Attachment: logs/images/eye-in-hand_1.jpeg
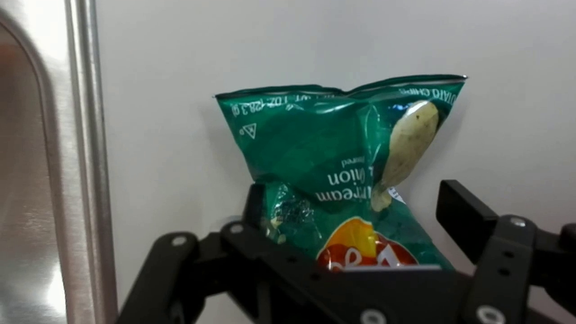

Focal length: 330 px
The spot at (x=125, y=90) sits 19.5 cm from the camera.
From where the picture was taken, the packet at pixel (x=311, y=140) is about 16.1 cm away.
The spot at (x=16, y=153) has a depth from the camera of 20.5 cm.
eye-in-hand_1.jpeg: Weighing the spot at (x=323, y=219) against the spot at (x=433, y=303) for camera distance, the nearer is the spot at (x=433, y=303).
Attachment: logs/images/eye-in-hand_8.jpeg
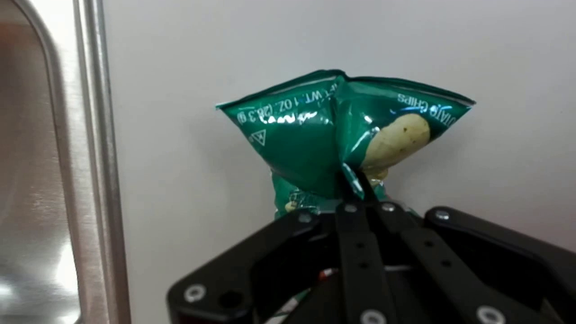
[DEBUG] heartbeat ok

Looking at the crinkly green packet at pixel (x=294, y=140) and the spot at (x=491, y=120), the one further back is the spot at (x=491, y=120).
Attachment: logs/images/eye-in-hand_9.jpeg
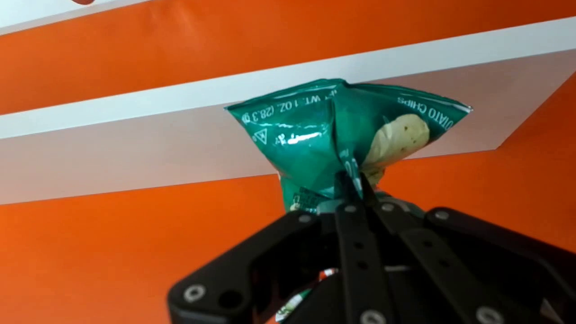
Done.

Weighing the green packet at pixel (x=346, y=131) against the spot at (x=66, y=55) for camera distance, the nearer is the green packet at pixel (x=346, y=131).
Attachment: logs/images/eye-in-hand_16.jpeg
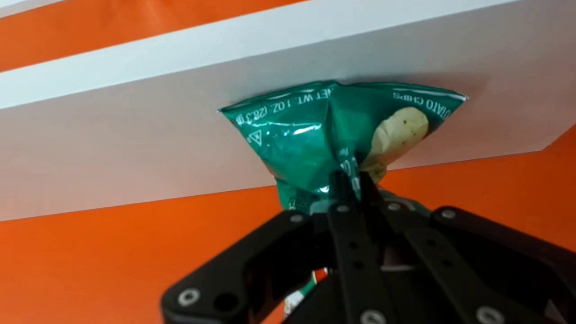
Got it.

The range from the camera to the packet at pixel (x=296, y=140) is 15.6 cm.
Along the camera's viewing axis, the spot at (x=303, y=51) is 16.2 cm out.
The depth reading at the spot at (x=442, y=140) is 27.2 cm.
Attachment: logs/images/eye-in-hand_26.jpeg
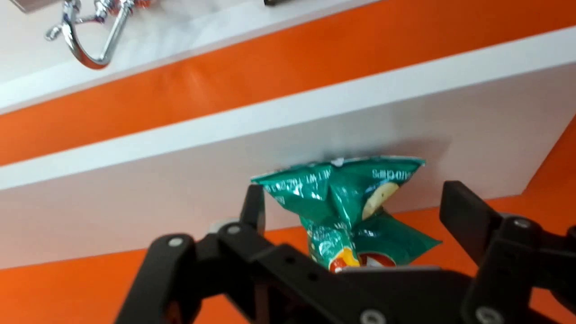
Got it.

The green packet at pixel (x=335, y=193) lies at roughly 24.7 cm from the camera.
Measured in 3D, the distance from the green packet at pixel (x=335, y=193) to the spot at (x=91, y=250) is 37.3 cm.
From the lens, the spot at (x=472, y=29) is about 51.3 cm away.
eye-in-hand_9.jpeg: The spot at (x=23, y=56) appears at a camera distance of 69.1 cm.
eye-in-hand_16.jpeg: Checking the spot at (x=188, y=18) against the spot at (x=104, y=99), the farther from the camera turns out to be the spot at (x=188, y=18).
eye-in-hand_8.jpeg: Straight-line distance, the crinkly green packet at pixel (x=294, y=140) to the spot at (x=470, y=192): 15.3 cm.
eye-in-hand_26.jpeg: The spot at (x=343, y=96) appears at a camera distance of 23.5 cm.
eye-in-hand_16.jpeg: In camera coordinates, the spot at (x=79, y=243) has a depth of 36.3 cm.
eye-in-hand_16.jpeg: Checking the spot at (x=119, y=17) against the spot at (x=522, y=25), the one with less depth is the spot at (x=522, y=25).
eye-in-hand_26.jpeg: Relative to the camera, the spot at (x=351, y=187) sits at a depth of 24.5 cm.
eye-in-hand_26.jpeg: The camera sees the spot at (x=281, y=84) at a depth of 57.5 cm.
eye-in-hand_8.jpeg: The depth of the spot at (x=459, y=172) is 22.5 cm.
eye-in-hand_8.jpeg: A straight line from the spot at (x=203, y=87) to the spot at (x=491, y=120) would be 18.5 cm long.
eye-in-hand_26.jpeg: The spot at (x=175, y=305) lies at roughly 8.6 cm from the camera.
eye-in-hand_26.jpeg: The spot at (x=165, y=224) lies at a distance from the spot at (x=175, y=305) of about 31.9 cm.
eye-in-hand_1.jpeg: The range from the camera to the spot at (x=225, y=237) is 11.1 cm.
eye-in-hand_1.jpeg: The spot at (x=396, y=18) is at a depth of 19.0 cm.
